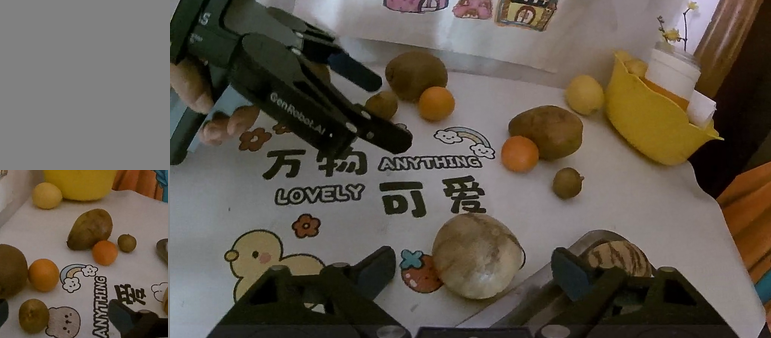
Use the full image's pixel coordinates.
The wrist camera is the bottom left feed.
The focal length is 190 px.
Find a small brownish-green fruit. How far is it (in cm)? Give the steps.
Location: (33, 316)
Edges: (18, 318), (49, 314)
Apparent size = √((49 - 18)² + (318 - 314)²) = 31 px
Real size ≈ 2.7 cm
Depth = focal length · real size / apparent size = 190 · 2.7 / 31 = 16.5 cm
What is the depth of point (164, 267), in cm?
24.6
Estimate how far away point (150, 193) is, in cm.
73.1
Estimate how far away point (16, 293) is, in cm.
18.0
